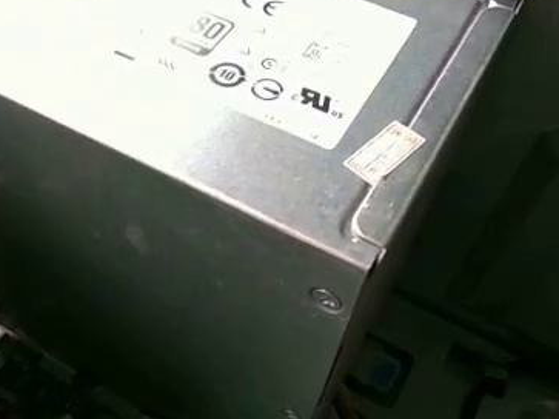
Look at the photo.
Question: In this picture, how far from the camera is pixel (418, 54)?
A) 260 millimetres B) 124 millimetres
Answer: B)

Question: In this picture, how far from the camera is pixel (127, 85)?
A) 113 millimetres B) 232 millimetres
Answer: A)

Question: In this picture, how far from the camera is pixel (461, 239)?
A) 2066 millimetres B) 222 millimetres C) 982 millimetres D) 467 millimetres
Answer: B)

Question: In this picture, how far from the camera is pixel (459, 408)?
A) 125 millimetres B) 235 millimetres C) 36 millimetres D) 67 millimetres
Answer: B)

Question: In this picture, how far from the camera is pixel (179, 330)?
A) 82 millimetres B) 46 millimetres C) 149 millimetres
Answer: C)

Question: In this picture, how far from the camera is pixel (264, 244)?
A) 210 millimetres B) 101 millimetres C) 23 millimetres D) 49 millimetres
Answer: B)

